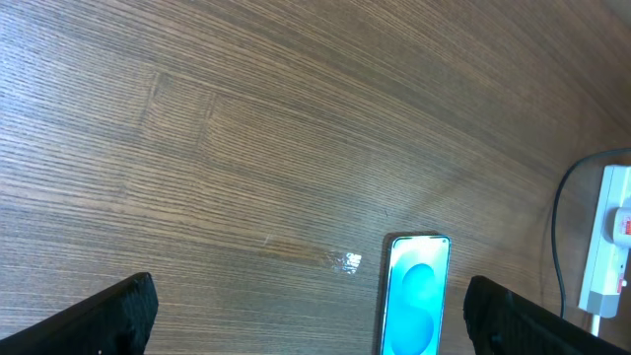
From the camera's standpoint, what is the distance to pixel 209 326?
0.757ft

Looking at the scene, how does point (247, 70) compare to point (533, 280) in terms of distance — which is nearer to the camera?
point (247, 70)

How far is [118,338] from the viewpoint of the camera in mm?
79

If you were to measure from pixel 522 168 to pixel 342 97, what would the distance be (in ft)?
0.803

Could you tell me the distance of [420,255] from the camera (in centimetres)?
29.8

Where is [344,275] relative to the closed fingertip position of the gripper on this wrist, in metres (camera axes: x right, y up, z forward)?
(0.026, -0.050, 0.180)

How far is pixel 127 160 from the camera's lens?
7.95 inches

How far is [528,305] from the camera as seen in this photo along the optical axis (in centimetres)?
7.3

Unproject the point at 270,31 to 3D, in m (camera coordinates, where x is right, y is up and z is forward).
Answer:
(-0.033, 0.108, 0.234)

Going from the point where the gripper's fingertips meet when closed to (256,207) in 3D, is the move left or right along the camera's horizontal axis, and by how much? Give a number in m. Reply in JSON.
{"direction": "left", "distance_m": 0.043}

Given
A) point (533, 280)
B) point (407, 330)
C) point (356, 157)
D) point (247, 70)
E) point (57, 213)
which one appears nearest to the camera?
point (57, 213)

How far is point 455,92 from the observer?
313mm

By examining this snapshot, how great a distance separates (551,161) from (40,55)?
1.619 ft

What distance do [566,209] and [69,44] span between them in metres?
0.533

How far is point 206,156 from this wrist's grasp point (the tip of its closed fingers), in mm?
155

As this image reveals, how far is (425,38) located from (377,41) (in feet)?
0.179

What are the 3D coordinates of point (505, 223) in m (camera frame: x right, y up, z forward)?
(0.215, -0.051, 0.360)

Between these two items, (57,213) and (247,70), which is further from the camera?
(247,70)

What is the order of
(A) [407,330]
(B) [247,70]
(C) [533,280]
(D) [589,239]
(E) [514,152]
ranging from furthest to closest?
(D) [589,239], (C) [533,280], (E) [514,152], (A) [407,330], (B) [247,70]

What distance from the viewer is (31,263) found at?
0.185 m

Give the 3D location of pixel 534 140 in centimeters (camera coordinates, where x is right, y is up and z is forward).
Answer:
(25.6, 4.5, 37.1)

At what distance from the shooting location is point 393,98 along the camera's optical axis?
283 millimetres

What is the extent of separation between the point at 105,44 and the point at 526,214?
438 millimetres

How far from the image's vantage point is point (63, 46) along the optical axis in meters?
0.185

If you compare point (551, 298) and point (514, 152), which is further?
point (551, 298)

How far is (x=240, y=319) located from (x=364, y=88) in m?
0.210

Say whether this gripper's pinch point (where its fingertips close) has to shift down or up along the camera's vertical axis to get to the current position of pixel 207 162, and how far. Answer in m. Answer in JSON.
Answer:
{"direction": "up", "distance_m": 0.045}
